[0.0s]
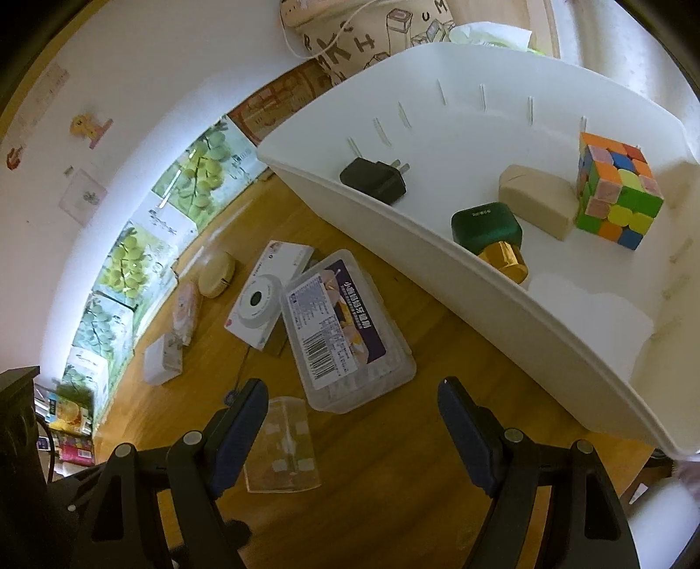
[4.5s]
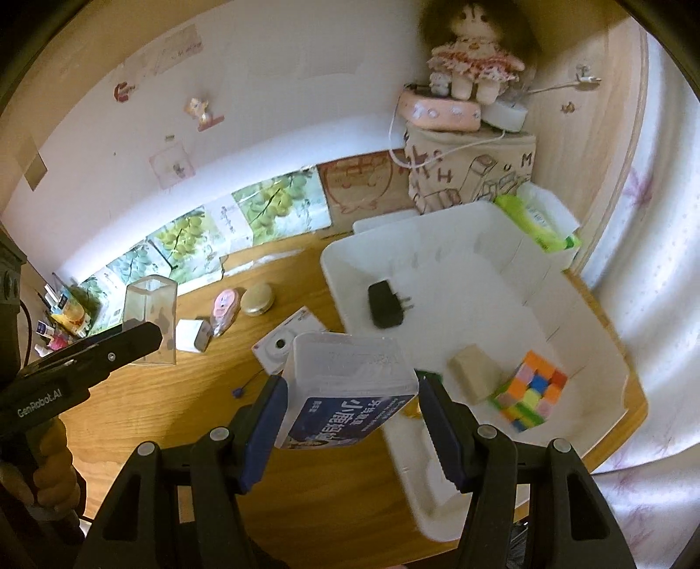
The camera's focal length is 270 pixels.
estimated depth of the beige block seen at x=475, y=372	254 millimeters
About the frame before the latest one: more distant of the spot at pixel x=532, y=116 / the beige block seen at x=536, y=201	the spot at pixel x=532, y=116
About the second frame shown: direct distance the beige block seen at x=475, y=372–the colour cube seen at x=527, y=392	63 millimeters
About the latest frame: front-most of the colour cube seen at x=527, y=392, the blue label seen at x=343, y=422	the blue label
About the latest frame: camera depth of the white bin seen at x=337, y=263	319 millimeters
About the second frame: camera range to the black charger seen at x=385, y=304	320 millimeters
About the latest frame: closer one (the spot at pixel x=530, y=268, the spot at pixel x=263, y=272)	the spot at pixel x=530, y=268
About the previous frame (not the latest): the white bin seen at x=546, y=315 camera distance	60 millimeters
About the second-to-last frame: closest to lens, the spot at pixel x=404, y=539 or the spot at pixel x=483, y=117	the spot at pixel x=404, y=539
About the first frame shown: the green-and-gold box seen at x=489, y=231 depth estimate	126 millimeters
